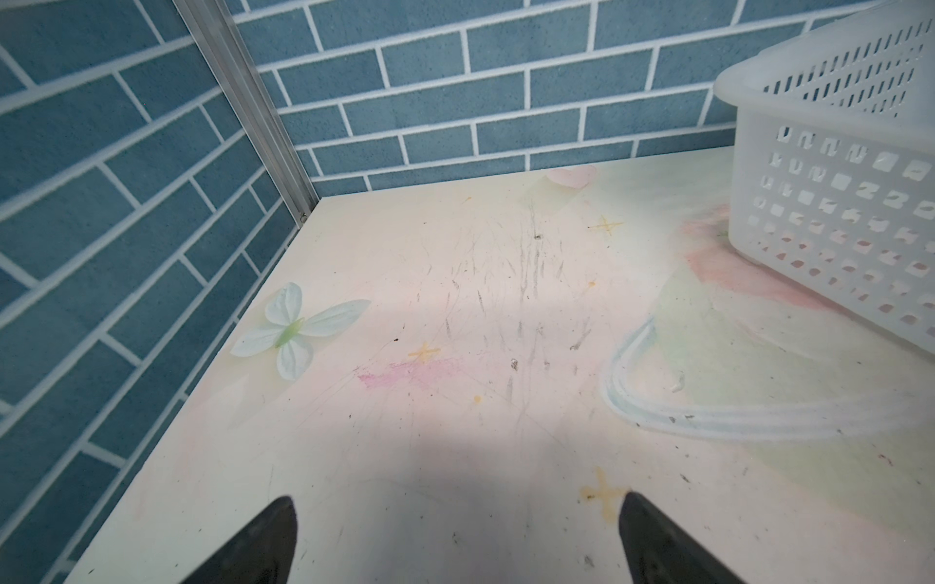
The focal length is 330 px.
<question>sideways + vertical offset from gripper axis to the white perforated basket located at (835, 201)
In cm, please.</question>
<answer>right 20.2 cm and up 5.9 cm</answer>
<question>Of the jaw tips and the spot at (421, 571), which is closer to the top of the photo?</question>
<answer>the jaw tips</answer>
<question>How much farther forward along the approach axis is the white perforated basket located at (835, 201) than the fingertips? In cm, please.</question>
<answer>11.9 cm</answer>
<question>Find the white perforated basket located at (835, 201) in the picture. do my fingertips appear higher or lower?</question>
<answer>lower</answer>
